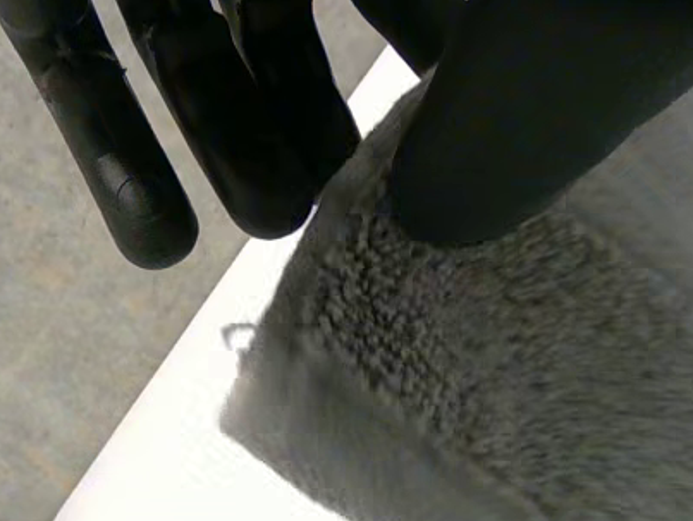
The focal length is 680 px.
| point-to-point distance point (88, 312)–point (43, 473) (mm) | 173 |
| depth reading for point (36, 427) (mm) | 691 |
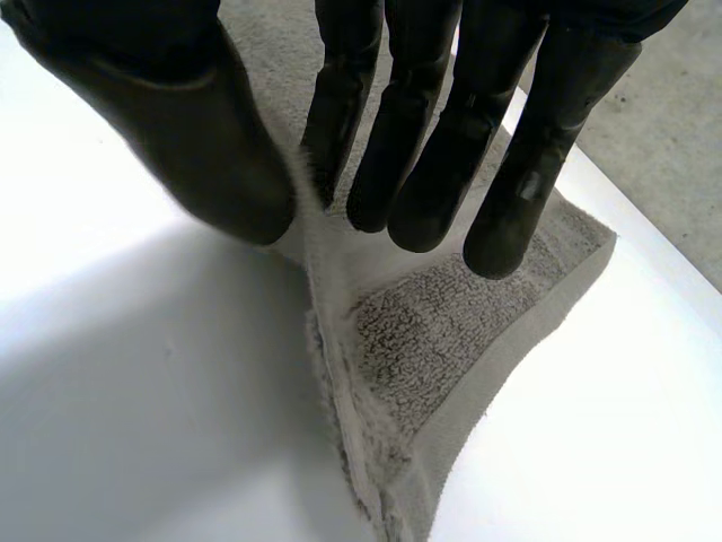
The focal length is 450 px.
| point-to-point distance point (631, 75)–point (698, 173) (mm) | 151 |
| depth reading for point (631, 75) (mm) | 566 |
